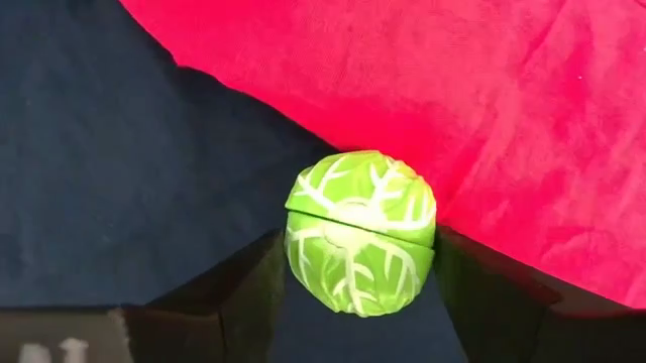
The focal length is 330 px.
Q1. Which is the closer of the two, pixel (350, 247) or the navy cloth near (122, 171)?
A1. pixel (350, 247)

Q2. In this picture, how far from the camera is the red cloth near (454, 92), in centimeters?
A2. 12.4

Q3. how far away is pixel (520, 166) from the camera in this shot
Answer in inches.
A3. 5.3

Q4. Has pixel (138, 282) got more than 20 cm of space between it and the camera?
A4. Nope

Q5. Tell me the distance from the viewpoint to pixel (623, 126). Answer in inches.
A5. 5.3

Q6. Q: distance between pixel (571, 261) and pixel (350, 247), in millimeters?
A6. 104

